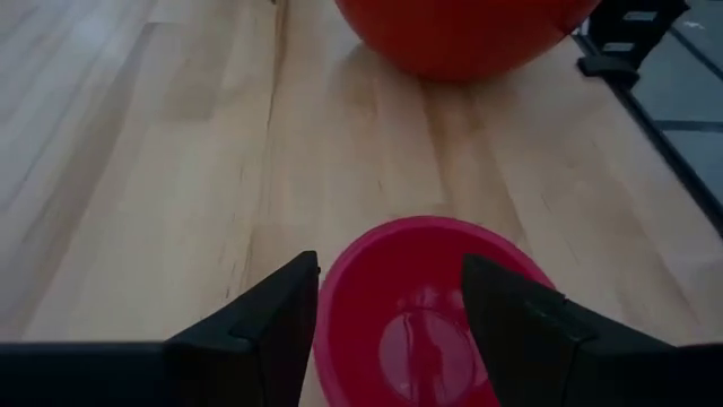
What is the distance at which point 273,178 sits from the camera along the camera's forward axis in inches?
10.58

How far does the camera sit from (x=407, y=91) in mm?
345

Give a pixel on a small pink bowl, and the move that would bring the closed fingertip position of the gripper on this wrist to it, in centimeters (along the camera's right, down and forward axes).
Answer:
(435, 311), offset (3.2, 4.3, 10.6)

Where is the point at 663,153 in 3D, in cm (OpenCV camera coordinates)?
(26.8, -4.8, 32.3)

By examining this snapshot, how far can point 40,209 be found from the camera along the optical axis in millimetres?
237

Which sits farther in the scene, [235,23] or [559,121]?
[235,23]

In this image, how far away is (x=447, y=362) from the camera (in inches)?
7.84

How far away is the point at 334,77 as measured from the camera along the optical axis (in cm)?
34.9

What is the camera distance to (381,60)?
373 mm

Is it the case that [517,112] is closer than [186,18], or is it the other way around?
[517,112]

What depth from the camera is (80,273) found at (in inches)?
8.45

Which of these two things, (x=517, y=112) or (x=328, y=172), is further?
(x=517, y=112)

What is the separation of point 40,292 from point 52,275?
1.1 centimetres

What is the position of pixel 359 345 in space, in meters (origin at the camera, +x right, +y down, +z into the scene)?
(-0.002, 0.072, 0.189)

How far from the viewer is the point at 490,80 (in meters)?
0.368

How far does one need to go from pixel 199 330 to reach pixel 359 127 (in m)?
0.264

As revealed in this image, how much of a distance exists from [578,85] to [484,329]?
1.248 feet

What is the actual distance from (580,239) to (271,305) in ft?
0.836
